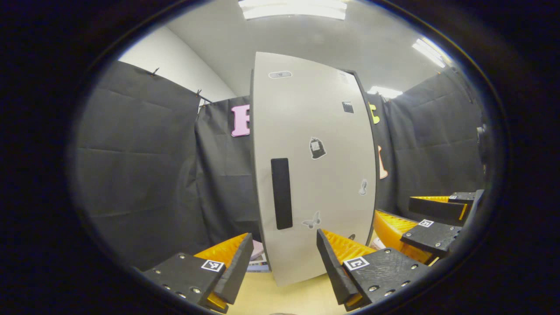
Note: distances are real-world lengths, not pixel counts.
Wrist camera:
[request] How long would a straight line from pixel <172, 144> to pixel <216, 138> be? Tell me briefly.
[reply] Best guess: 0.366 meters.
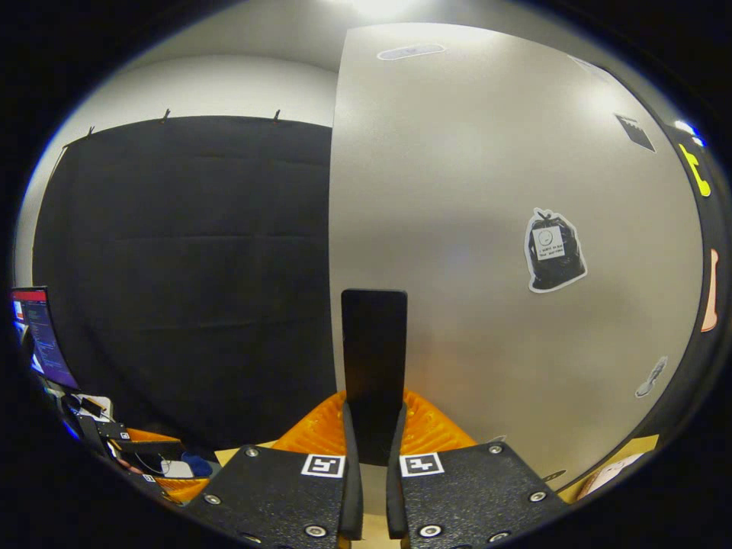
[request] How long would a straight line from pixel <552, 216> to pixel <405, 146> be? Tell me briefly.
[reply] Best guess: 0.105 meters.
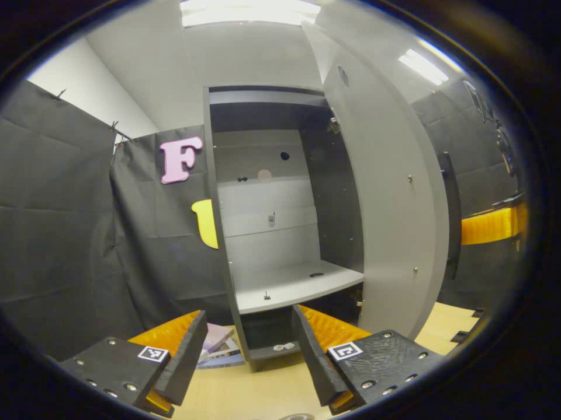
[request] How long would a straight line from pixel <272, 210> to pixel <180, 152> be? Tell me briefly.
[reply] Best guess: 0.717 meters.
